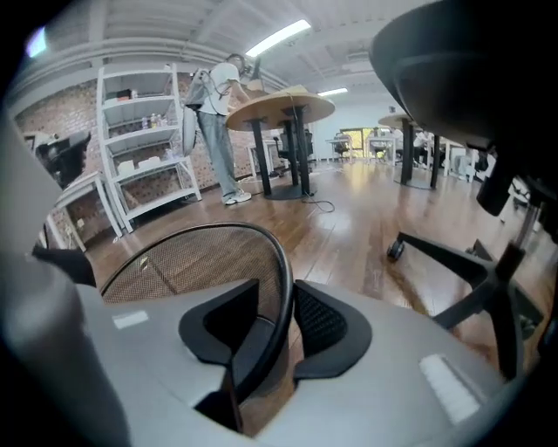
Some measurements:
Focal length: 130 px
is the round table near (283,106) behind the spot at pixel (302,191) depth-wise no
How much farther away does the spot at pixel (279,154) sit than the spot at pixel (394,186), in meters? Around 1.15 m deeper.
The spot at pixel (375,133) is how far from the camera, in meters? Roughly 2.83 m.
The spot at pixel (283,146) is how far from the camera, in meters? It's roughly 2.27 m from the lens.
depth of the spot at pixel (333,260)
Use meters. Maybe 0.43 m.
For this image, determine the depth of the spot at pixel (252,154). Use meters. Close to 2.86 m.
